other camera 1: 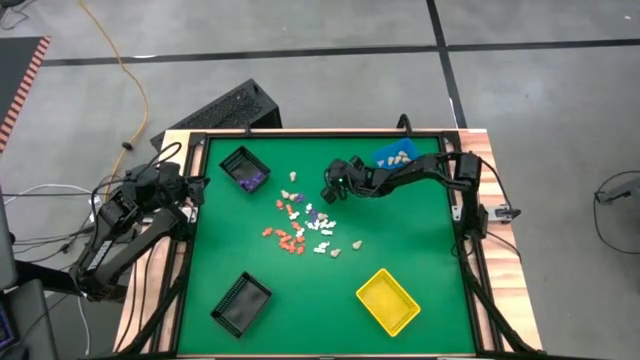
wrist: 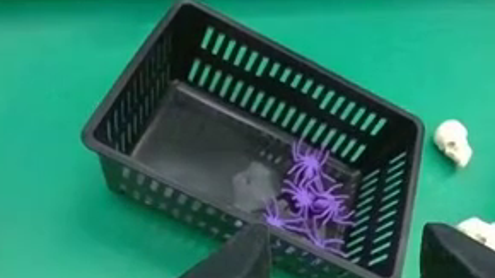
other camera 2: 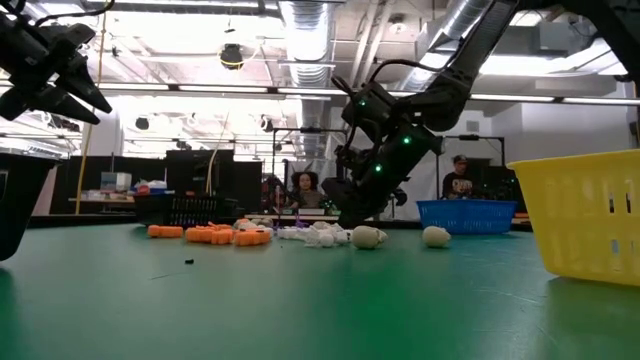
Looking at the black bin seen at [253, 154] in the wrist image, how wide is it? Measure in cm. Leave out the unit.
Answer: 10.8
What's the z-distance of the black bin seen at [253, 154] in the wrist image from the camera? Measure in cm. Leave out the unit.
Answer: 33.4
